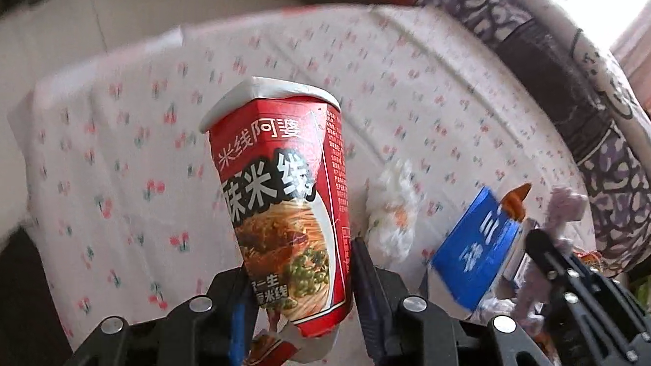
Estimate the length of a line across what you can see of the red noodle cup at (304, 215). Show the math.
Actual size ~ 4.0 cm
Edge pixels: (233, 231), (348, 206)
Size in pixels = sqrt((348 - 233)**2 + (231 - 206)**2) = 118 px
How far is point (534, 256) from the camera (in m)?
0.146
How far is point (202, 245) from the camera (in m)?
0.193
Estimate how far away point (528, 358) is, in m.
0.047
